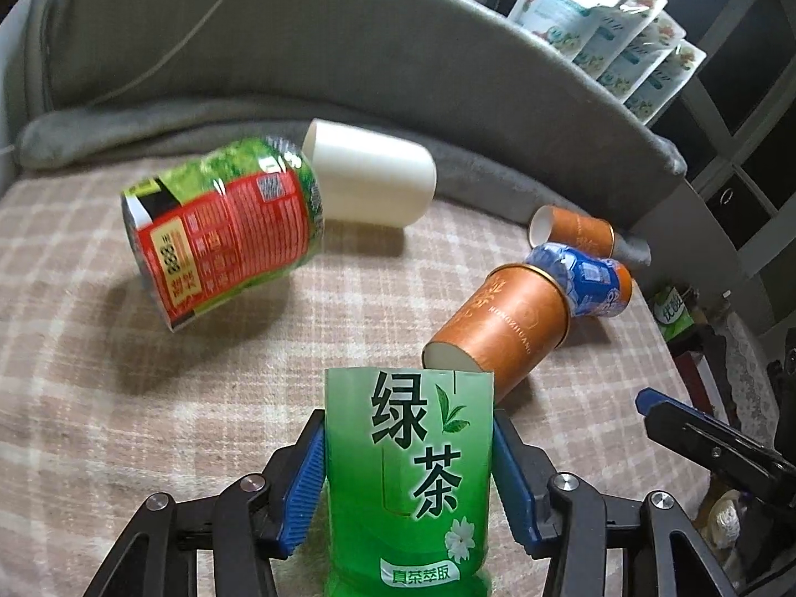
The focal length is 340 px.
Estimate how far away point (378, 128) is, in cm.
28.0
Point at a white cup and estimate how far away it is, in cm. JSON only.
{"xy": [371, 176], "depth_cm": 21.2}
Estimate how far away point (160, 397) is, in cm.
13.7
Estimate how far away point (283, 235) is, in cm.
15.1
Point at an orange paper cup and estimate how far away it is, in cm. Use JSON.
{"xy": [516, 317], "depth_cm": 18.7}
